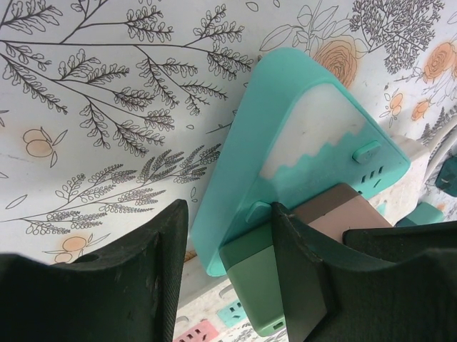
Q: If the green plug at (260, 285) and the pink plug at (342, 213) traded places, would the green plug at (260, 285) end up to the right or left of the pink plug at (342, 213)?
A: Right
Q: To help a person at the camera spot the pink plug at (342, 213), should I tell them it's right or left of the green plug at (260, 285)?
A: Right
Q: Suppose the photo is turned upside down. Does the pink plug at (342, 213) end up nearer the top than the green plug at (260, 285)?
A: No
